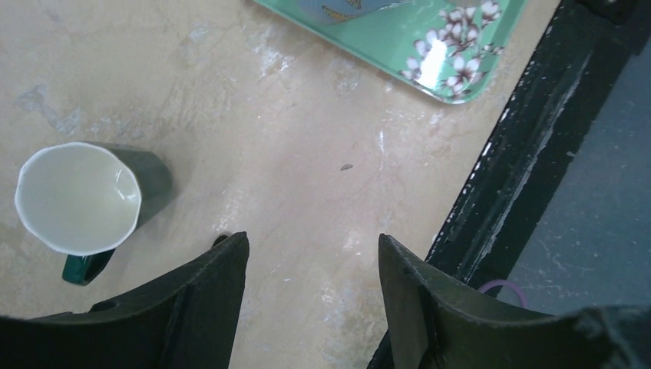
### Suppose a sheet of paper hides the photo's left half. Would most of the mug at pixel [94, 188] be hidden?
Yes

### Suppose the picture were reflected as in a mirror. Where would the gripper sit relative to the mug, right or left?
Left

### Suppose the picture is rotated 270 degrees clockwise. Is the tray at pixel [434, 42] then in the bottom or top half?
Top

